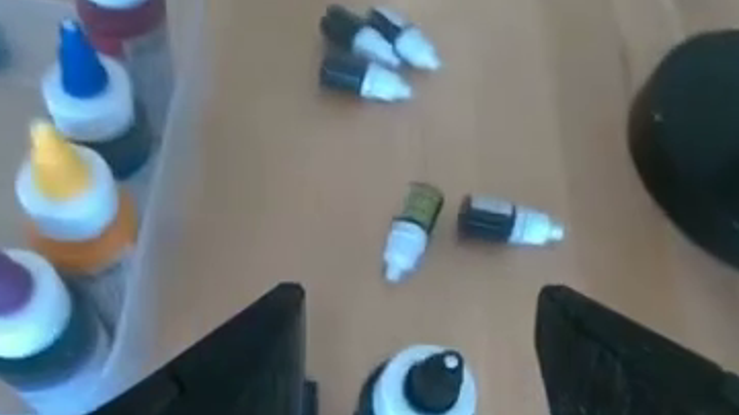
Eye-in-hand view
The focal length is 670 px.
**Where is the white cap at [536, 229] left-right relative to the gripper fingers, and how far? Report lengths in cm.**
7.3 to the right

**Distance the end effector must still advance to draw even with the white cap at [536, 229]? Report lengths in cm. Just the number.**
19.5

